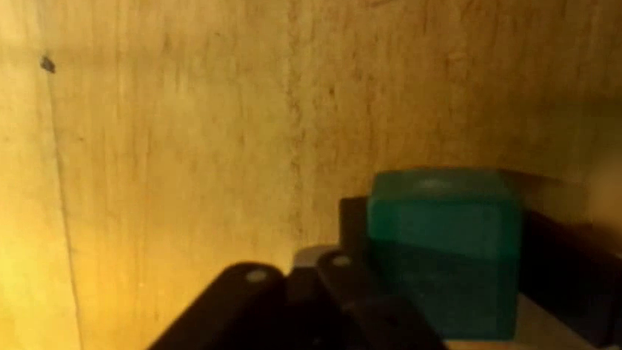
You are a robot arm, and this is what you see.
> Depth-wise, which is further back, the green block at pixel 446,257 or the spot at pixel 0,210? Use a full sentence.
Checking the green block at pixel 446,257 against the spot at pixel 0,210, the farther from the camera turns out to be the spot at pixel 0,210.
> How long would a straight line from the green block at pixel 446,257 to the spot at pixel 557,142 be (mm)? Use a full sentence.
A straight line from the green block at pixel 446,257 to the spot at pixel 557,142 would be 58 millimeters long.
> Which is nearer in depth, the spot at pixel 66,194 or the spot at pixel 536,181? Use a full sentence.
Of the spot at pixel 66,194 and the spot at pixel 536,181, the shallower in depth is the spot at pixel 536,181.
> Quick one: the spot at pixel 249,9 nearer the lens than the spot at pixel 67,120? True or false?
true
